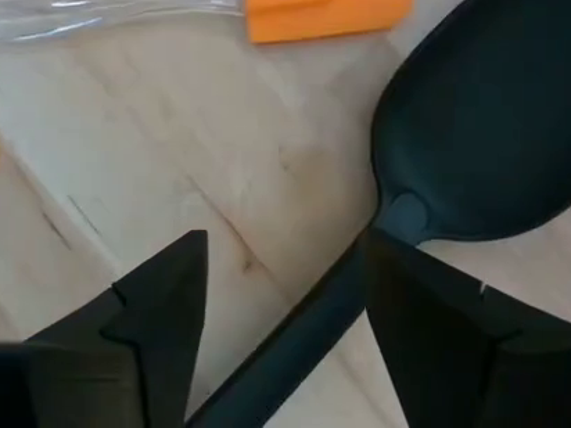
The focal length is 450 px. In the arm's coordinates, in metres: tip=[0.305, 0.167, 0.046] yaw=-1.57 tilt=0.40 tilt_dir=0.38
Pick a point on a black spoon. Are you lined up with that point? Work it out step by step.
Black spoon: at (535, 87)
Going straight down, the gripper lands at: (304, 229)
Error right in the picture ≈ 0.074 m
Error up in the picture ≈ 0.048 m
Picture right, in the arm's axes = (cos(yaw), sin(yaw)) = (cos(-1.57), sin(-1.57)) = (0.001, -1.000)
Picture up, in the arm's axes = (-sin(yaw), cos(yaw)) = (1.000, 0.001)
Move = error right × picture right + error up × picture up = 0.074 × (0.001, -1.000) + 0.048 × (1.000, 0.001) = (0.048, -0.074) m
Target = tip + move = (0.305, 0.167) + (0.048, -0.074) = (0.353, 0.093) m
Distance to move = √(0.048² + (-0.074)²) = 0.088 m
Lined up (within 0.02 m)? 0.088 ≥ 0.02, so no
